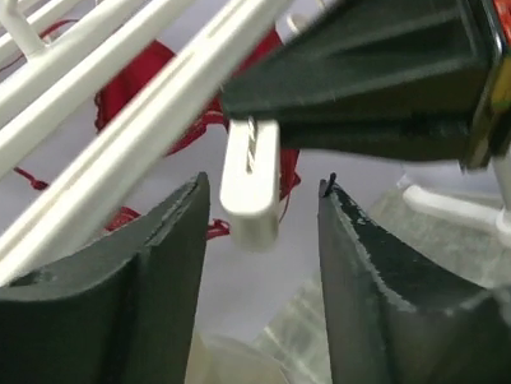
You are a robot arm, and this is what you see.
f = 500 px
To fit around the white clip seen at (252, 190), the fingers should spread 1.7 centimetres.
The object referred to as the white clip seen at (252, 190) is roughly 3.9 centimetres long.
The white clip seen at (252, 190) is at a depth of 13.8 centimetres.
